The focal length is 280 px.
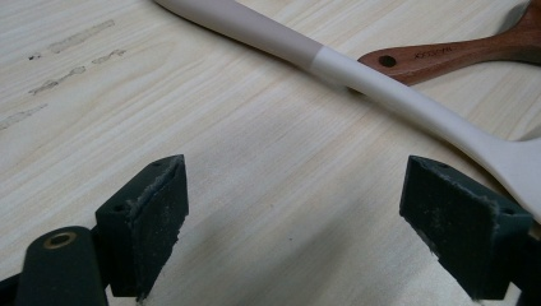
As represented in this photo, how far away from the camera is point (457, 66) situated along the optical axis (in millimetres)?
163

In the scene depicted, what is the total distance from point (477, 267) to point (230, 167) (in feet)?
0.322

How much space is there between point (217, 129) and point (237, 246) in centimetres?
5.8

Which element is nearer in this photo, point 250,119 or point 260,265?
point 260,265

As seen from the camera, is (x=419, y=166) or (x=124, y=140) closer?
(x=419, y=166)

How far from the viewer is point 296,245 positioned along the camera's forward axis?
0.118 metres

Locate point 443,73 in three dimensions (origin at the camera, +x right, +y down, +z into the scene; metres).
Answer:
(0.101, -0.047, 0.160)

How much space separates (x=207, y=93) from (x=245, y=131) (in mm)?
32

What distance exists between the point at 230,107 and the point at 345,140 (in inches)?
2.45

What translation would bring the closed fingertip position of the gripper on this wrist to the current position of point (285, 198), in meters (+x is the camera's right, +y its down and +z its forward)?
(-0.003, 0.013, 0.014)

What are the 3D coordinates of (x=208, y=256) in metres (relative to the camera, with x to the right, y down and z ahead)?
(-0.026, 0.043, 0.114)

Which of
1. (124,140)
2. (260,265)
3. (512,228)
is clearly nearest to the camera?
(512,228)

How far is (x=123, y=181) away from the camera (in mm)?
126

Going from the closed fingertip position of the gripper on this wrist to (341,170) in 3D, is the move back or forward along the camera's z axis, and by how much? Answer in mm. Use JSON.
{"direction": "forward", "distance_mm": 22}

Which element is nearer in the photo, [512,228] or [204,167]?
[512,228]

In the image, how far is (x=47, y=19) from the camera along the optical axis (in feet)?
0.545

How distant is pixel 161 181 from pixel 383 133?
115 millimetres

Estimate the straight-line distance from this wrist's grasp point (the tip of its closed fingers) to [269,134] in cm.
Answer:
3.4

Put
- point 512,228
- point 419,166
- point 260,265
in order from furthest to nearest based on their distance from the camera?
point 260,265
point 419,166
point 512,228

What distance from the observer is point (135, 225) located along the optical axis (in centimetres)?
6.4

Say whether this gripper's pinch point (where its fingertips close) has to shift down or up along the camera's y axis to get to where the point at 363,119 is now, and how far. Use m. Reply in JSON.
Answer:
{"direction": "up", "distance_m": 0.026}

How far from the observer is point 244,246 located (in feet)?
0.384

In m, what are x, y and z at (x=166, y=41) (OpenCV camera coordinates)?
(-0.062, -0.067, 0.165)

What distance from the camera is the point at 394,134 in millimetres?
146

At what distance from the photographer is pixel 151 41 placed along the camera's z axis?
164 mm

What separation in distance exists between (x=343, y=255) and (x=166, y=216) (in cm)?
7.7

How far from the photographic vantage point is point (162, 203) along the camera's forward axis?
77 millimetres
